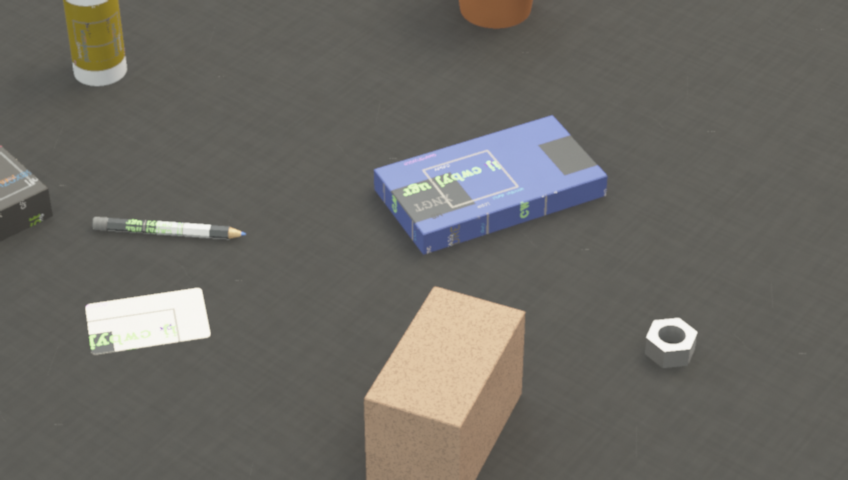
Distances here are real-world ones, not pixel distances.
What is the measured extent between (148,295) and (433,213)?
0.739 feet

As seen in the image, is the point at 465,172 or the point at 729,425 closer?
the point at 729,425

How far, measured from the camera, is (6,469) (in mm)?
1262

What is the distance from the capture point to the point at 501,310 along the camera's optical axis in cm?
126.4

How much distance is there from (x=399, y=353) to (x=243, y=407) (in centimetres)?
13.9

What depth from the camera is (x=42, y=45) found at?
1.64 metres

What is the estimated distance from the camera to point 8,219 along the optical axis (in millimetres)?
1434

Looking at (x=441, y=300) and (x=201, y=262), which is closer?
(x=441, y=300)

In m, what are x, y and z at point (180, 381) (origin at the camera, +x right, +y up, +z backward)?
(-0.173, -0.100, -1.325)

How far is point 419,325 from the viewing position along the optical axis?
1.25 metres

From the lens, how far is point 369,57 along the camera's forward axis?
1.63 m

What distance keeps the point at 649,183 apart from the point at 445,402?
1.220 feet

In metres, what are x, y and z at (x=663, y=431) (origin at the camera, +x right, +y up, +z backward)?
(0.165, -0.132, -1.288)

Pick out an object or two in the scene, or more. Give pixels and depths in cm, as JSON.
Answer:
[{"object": "nut", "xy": [669, 351], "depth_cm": 132.4}, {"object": "pencil", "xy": [165, 228], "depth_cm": 144.1}]

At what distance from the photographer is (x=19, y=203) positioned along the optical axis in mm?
1434

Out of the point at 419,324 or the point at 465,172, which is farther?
the point at 465,172

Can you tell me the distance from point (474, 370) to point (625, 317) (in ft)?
0.64

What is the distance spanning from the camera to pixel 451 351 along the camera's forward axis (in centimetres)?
123.3
